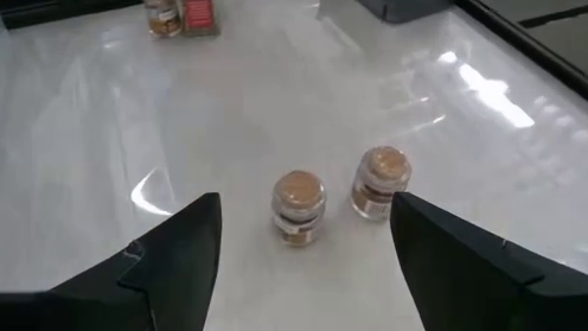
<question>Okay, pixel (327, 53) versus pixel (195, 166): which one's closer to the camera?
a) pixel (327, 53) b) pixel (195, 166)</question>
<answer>b) pixel (195, 166)</answer>
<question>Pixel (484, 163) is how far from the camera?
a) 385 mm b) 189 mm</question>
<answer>a) 385 mm</answer>
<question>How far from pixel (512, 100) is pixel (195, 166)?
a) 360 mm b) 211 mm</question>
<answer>a) 360 mm</answer>
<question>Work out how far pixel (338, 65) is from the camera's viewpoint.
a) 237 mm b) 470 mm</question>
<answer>b) 470 mm</answer>
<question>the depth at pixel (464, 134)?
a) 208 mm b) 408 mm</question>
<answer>b) 408 mm</answer>
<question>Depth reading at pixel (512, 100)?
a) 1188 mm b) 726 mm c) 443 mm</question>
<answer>c) 443 mm</answer>
